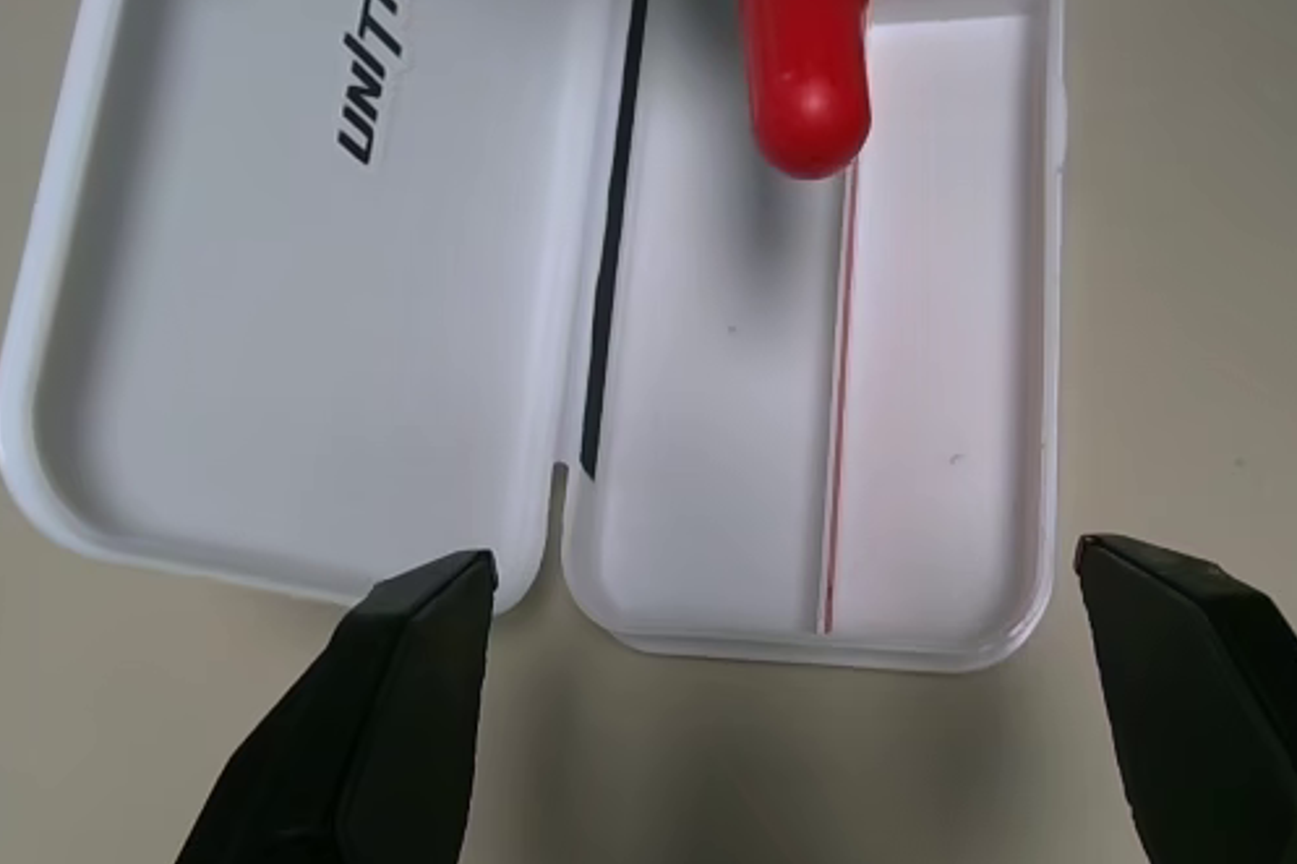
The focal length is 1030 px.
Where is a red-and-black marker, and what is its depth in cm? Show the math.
Position in the image: (802, 1)
Endpoints: (743, 49), (861, 27)
Span in the image = √((861 - 743)² + (49 - 27)²) = 120 px
Physical span ≈ 1.6 cm
Distance = focal length · physical span / span in the image = 1030 · 1.6 / 120 = 13.7 cm
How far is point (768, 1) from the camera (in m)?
0.137
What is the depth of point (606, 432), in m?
0.194
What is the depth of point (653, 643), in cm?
18.4
